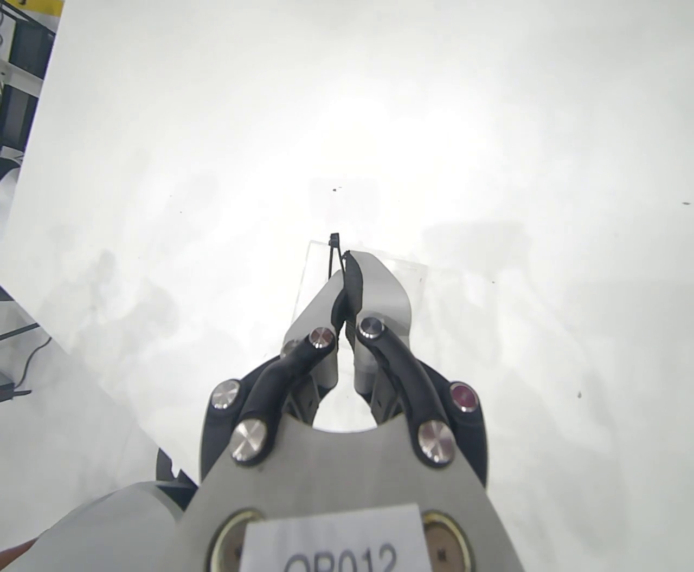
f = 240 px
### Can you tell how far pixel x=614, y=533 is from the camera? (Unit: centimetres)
I'd say 15.9 cm.

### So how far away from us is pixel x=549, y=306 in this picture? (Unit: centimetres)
Roughly 17.3 cm.

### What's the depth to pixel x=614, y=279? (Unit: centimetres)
Around 15.9 cm.

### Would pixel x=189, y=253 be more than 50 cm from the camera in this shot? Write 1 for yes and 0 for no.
0

